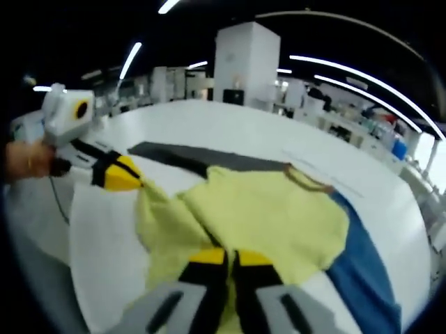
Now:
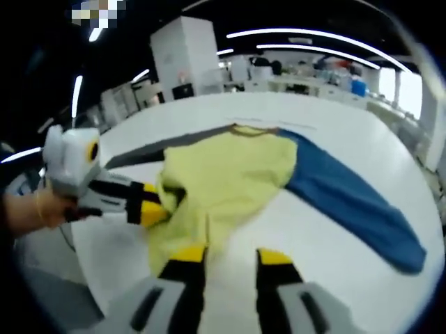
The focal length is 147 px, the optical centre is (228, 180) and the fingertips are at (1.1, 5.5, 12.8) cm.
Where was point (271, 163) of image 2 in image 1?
[322, 240]
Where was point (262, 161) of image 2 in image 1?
[313, 232]
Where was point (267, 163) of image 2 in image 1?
[318, 238]
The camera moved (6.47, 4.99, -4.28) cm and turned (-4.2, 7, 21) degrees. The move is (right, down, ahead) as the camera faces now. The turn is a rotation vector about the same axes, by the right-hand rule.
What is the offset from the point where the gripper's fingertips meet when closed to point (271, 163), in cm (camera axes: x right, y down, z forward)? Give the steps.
Same point in image 1: (322, 240)
Lens distortion: too large to triangulate
Depth: about 23.7 cm
Right of the camera: about 7.2 cm
Down from the camera: about -2.8 cm
From the fingertips = (right, down, depth) - fingertips = (7.2, -2.8, 23.7) - (1.1, 5.5, 12.8) = (6.1, -8.3, 10.9) cm
Between the fingers? no
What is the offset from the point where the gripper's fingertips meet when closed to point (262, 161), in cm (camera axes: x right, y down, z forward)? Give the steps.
Same point in image 1: (313, 232)
Lens distortion: too large to triangulate
Depth: about 24.8 cm
Right of the camera = (x - centre x) * depth / focal length = (262 - 228) * 24.8 / 147 = 5.7 cm
Down from the camera = (y - centre y) * depth / focal length = (161 - 180) * 24.8 / 147 = -3.2 cm
From the fingertips = (right, down, depth) - fingertips = (5.7, -3.2, 24.8) - (1.1, 5.5, 12.8) = (4.6, -8.7, 12.0) cm
Between the fingers? no
